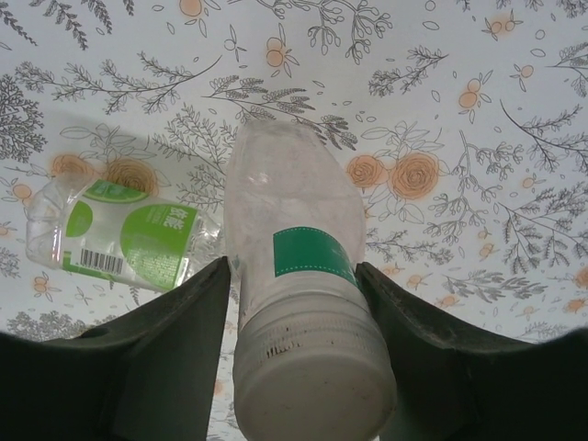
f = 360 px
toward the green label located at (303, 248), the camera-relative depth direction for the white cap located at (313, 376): farther
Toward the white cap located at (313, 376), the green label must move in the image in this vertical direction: down.
